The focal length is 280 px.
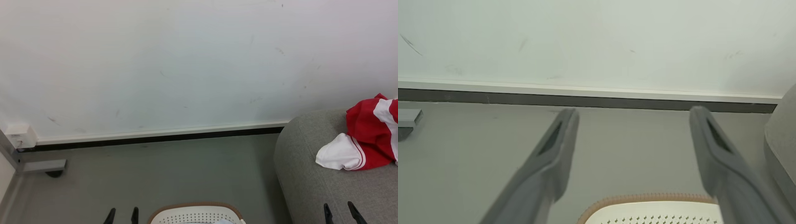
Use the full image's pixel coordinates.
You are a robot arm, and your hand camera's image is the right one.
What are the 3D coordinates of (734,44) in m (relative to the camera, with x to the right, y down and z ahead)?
(0.390, -0.192, 0.731)

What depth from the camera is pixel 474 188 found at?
2.073 ft

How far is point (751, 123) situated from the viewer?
2.813ft

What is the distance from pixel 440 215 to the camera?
586 millimetres

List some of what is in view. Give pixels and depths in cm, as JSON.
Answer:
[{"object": "basket", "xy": [638, 206], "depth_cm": 46.1}]

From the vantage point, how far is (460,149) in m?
0.712

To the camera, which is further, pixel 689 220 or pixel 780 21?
pixel 780 21

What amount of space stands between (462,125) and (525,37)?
28.9cm

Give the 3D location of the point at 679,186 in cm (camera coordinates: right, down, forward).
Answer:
(20.2, 18.0, 66.4)

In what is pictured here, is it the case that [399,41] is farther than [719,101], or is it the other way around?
[719,101]

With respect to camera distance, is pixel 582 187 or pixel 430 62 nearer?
pixel 582 187

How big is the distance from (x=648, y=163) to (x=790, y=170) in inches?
12.70

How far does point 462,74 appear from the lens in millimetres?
782

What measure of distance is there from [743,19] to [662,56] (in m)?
0.236

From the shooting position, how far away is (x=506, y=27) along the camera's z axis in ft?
2.280

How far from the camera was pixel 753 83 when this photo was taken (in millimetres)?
824

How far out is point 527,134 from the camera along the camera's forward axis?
0.762 meters

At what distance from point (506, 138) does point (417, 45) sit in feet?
1.045
